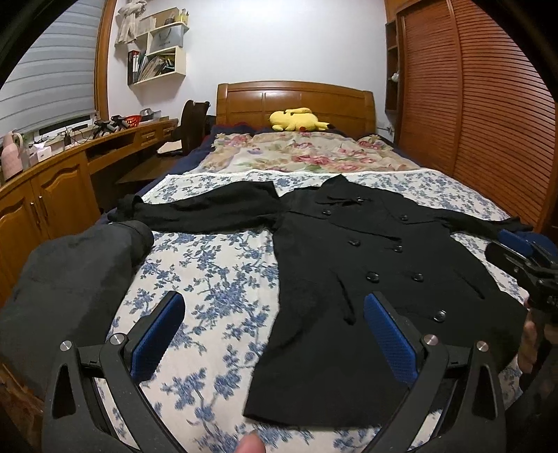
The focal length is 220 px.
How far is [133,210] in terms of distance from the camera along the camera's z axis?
469 mm

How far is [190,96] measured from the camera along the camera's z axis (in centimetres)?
165.2

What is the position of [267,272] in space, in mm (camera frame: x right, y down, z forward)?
(-9, 60, 340)

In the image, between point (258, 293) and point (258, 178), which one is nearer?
point (258, 293)

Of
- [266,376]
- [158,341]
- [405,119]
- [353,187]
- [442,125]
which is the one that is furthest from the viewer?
[405,119]

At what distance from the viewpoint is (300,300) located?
271 millimetres

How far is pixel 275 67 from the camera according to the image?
5.046ft

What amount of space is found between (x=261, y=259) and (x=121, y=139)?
138.8cm

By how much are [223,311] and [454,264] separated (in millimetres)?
445

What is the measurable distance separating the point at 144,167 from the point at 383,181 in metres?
1.42

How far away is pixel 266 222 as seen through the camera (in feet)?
1.46

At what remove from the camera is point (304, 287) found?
0.961 ft

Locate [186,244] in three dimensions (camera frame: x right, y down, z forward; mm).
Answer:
(-175, 19, 413)

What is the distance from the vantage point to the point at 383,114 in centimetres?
173.1

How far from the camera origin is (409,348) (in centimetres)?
6.3

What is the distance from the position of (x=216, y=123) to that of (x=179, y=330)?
188.6 centimetres

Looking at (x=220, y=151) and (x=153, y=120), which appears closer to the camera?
(x=220, y=151)

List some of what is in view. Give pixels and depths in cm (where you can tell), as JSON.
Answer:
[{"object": "yellow plush toy", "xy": [296, 120], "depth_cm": 155.3}, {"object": "wooden headboard", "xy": [296, 101], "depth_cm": 163.5}, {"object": "dark grey garment", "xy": [70, 279]}, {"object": "black double-breasted coat", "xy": [366, 279], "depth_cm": 31.3}, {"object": "desk", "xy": [52, 188]}, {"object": "slatted wardrobe", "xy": [481, 105]}]
